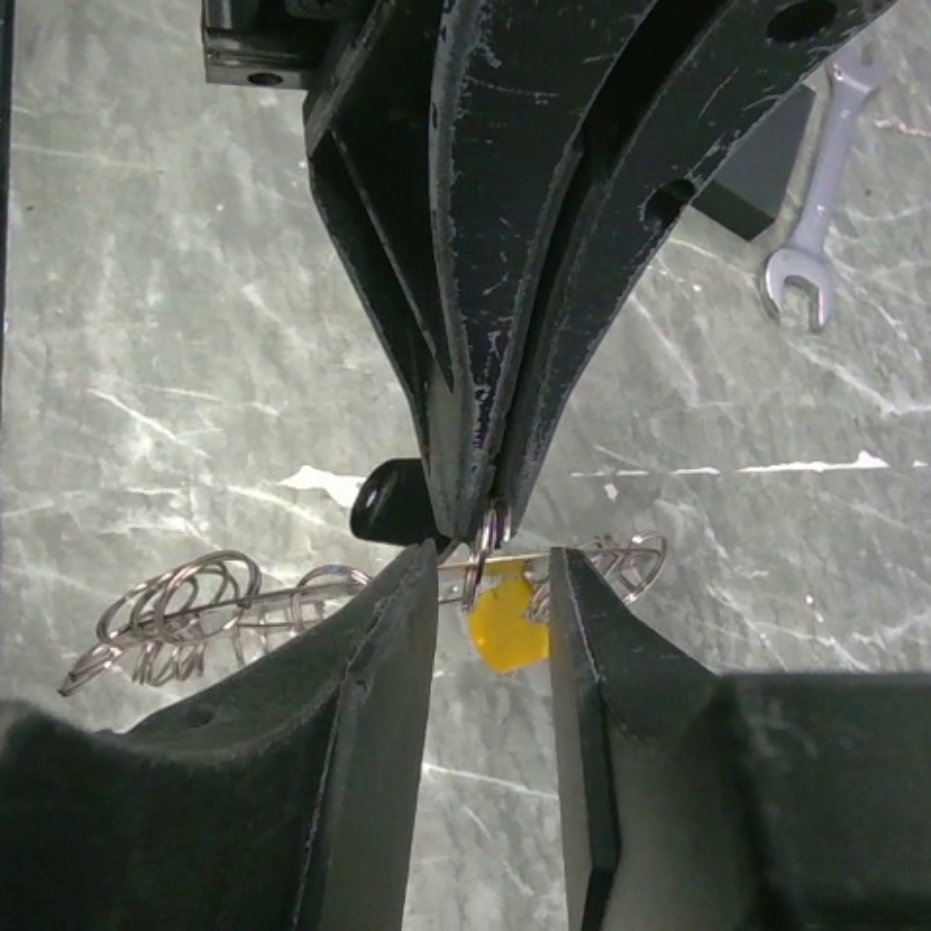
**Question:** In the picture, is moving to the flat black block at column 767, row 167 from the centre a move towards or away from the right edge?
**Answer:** towards

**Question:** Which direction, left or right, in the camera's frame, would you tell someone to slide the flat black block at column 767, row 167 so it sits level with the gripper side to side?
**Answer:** left

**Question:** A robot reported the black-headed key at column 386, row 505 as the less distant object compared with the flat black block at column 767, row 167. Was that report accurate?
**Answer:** yes

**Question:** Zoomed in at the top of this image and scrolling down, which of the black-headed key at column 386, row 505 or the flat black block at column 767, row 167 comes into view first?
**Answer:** the flat black block

